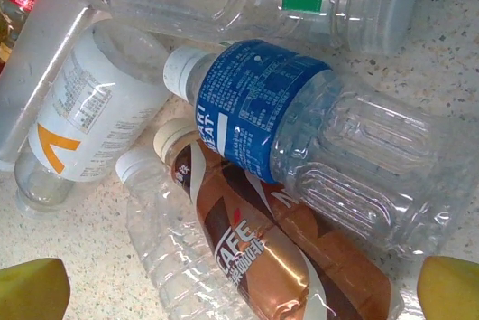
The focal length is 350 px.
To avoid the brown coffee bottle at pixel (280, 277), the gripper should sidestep left.
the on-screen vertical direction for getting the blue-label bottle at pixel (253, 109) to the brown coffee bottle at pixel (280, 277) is down
